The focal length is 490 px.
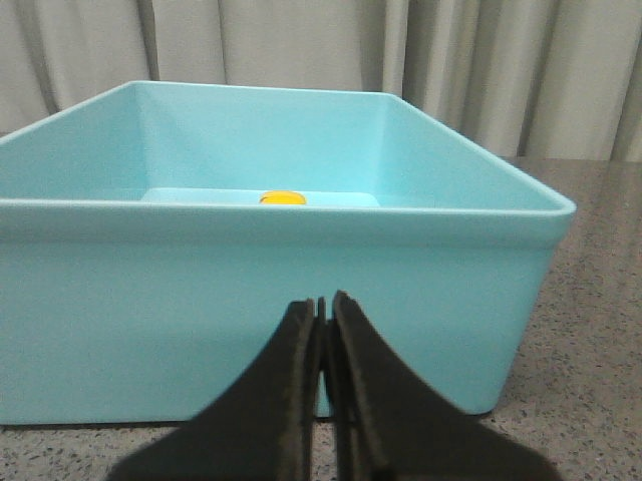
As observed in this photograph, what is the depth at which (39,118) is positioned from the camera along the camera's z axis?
650mm

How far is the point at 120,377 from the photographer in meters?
0.191

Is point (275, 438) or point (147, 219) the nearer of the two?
point (275, 438)

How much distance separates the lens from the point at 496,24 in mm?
659

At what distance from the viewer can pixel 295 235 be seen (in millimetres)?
170

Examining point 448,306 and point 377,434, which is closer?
point 377,434

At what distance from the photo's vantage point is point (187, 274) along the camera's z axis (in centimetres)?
17.3

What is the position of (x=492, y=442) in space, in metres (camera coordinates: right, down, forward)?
(0.021, 0.027, 0.060)

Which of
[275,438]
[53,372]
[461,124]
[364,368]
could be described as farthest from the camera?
[461,124]

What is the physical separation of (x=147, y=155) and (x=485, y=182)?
323 mm

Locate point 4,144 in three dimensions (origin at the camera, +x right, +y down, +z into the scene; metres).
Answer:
(-0.148, -0.034, 0.231)

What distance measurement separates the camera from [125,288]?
0.173 meters

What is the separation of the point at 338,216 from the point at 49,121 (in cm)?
19.9

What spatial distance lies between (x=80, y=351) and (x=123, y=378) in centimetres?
1.9

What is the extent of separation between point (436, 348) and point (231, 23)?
1.789 ft

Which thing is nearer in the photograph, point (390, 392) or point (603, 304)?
point (390, 392)

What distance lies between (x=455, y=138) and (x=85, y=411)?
232 millimetres

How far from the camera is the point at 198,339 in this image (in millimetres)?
186

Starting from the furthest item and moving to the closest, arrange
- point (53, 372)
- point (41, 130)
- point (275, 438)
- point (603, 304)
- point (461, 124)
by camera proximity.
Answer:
point (461, 124) > point (603, 304) > point (41, 130) > point (53, 372) > point (275, 438)

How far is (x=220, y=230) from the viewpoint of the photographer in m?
0.166

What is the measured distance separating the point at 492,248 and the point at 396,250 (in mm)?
35

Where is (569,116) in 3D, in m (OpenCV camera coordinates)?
(0.348, -0.143, 0.697)

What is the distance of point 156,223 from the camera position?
163 millimetres
